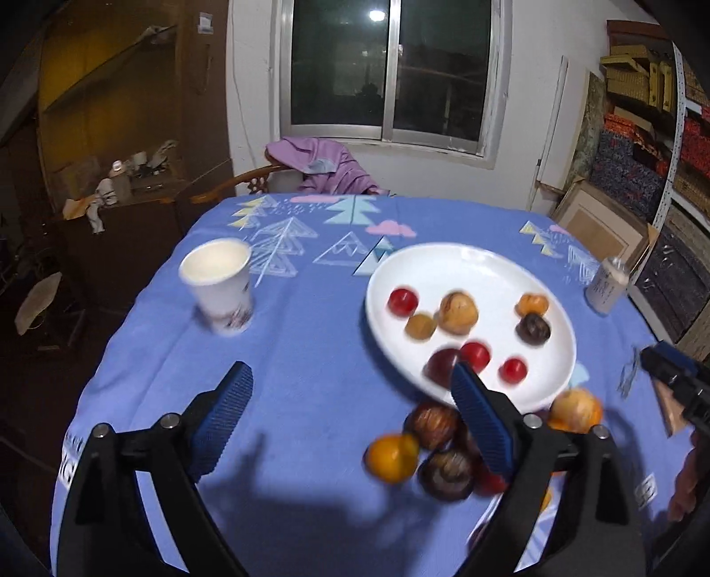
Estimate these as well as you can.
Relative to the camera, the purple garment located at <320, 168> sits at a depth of 97.8 cm.
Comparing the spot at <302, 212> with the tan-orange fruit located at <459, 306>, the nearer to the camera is the tan-orange fruit located at <459, 306>.
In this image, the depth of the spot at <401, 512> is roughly 15.2 cm.
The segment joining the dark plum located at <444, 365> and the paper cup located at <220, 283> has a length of 20.5 cm.
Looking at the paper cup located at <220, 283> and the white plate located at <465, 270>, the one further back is the white plate.
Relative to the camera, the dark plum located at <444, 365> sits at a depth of 20.9 cm.
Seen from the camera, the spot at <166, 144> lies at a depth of 97.5 cm.
